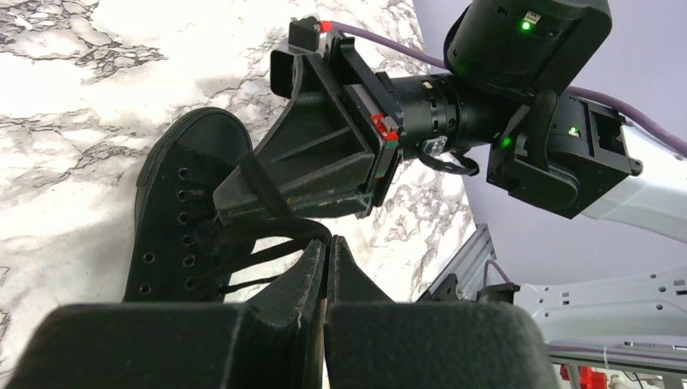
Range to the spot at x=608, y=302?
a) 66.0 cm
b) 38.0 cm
b
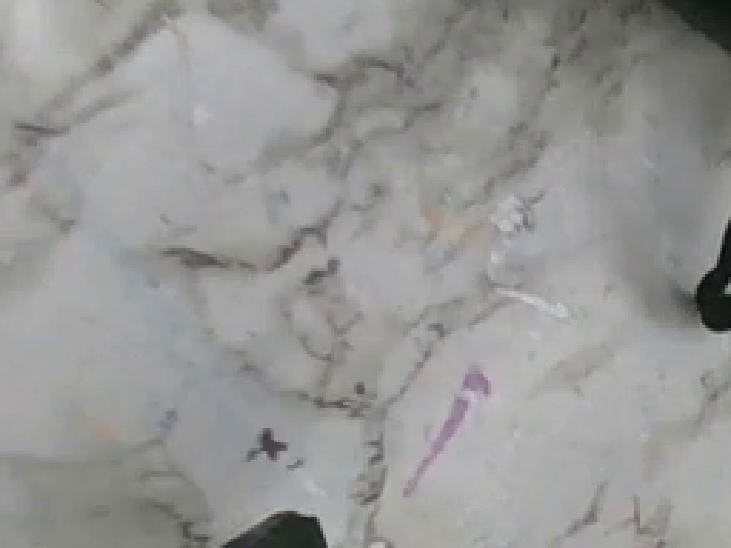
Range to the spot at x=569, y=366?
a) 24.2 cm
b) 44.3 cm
a
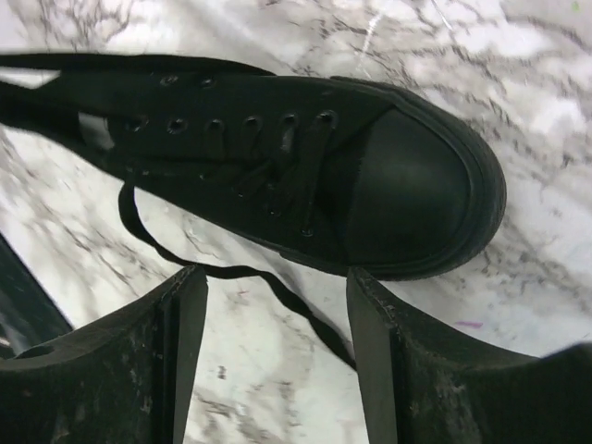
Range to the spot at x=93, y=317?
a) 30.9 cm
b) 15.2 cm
a
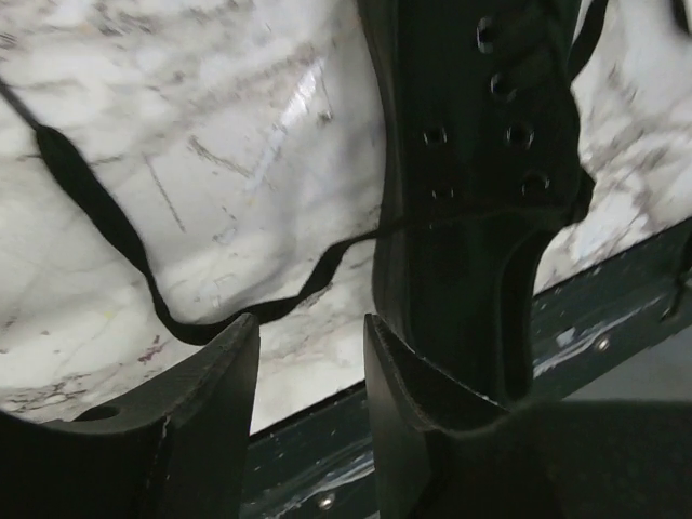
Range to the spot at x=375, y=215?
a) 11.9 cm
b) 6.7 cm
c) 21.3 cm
c
